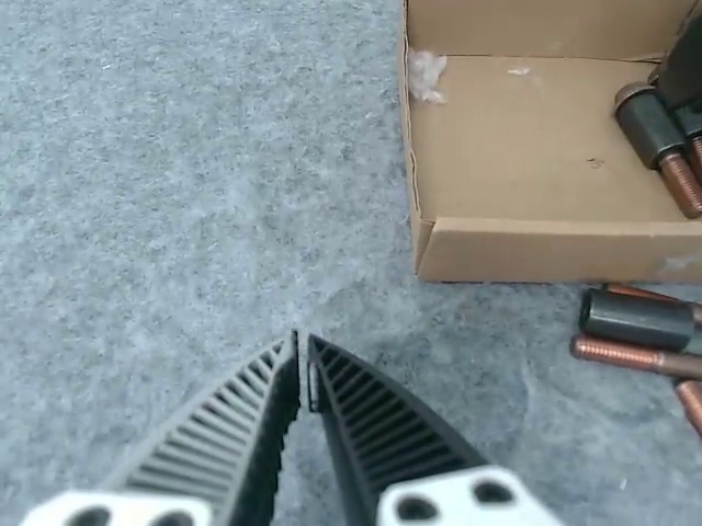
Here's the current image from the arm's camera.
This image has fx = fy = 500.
Distance from the spot at [218, 180] to the copper bolt at [625, 353]? No need to be exact. -> 19 cm
Between the spot at [508, 450] and the spot at [226, 242], what's closest to the camera? -> The spot at [508, 450] is in front.
Depth estimate for the copper bolt at [625, 353], please. No need to be exact. -> It's about 19 cm away.
Work out how far the spot at [170, 363] is from the camera's viewpoint. No need to be exact. -> The spot at [170, 363] sits about 19 cm away.
the depth at the spot at [514, 415]? No need to be exact. -> 19 cm, roughly.
From this vantage point, how far off is the spot at [536, 369]? No need to be exact. -> 19 cm or so.
Find the depth of the spot at [218, 180]. No need to be exact. -> Its depth is about 23 cm.
How far back from the lens is the spot at [654, 233]? No need to be exact. -> Its depth is about 17 cm.
